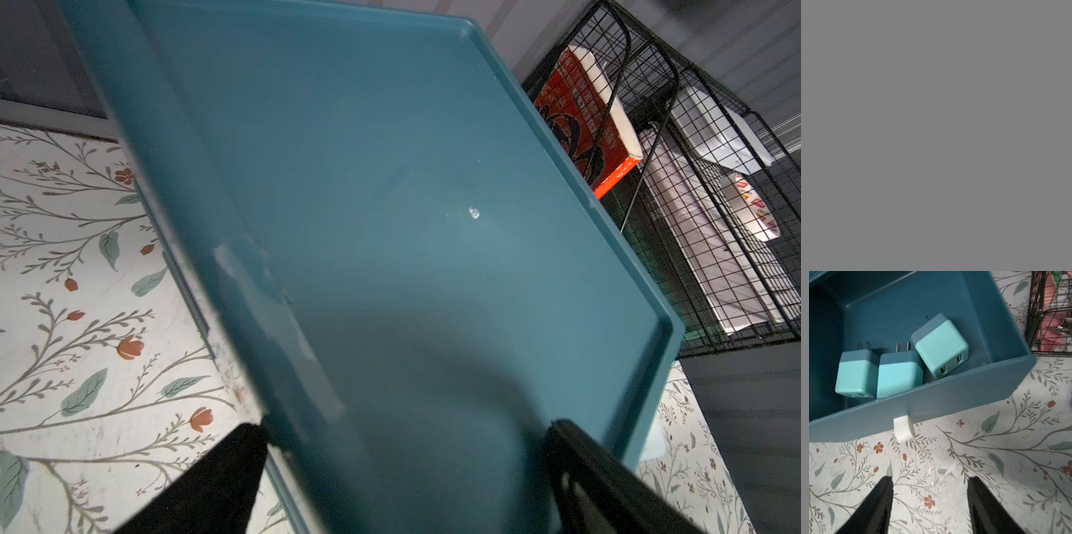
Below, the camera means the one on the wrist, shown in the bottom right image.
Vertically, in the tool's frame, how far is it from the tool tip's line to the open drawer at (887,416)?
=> The gripper's vertical error to the open drawer at (887,416), expressed in its own frame, is 2.5 cm up.
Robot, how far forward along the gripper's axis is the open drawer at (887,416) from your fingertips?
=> The along-axis distance from the fingertips to the open drawer at (887,416) works out to 3.5 cm.
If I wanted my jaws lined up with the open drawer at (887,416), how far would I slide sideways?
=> The arm's lateral step to align the jaws with the open drawer at (887,416) is 3.7 cm to the left.
